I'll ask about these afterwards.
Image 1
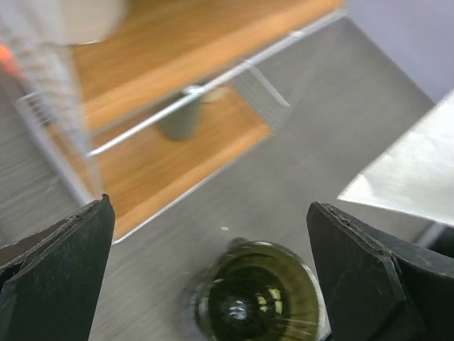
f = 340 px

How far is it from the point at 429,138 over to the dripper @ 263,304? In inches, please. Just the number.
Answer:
9.2
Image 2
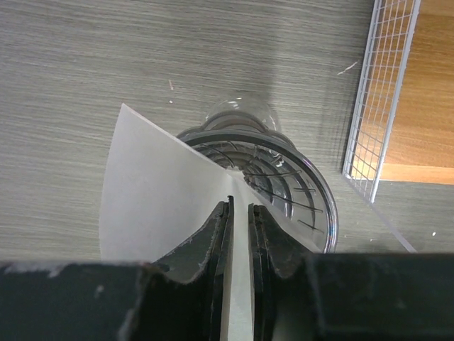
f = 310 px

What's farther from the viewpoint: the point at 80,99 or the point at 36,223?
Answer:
point at 36,223
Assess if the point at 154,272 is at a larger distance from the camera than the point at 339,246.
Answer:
No.
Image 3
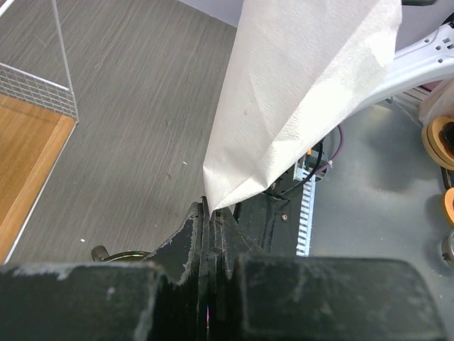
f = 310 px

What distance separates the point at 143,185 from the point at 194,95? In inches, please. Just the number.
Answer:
7.8
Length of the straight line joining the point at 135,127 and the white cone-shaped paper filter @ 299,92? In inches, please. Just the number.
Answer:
16.3
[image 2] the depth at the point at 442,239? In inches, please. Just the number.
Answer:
14.7
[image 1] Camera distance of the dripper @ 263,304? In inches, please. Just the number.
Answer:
13.9
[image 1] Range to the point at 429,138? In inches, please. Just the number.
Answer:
7.6
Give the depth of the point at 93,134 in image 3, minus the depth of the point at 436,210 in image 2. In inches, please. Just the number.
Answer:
3.9
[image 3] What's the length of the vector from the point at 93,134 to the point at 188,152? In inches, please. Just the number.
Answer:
5.9
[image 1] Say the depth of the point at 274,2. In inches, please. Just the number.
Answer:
12.8
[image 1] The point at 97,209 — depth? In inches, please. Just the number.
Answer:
5.1
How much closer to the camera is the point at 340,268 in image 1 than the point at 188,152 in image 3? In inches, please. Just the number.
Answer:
15.3
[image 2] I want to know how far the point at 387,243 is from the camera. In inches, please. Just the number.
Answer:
15.0
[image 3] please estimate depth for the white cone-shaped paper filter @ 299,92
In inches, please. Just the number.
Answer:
4.5
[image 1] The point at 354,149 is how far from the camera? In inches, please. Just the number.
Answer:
23.6
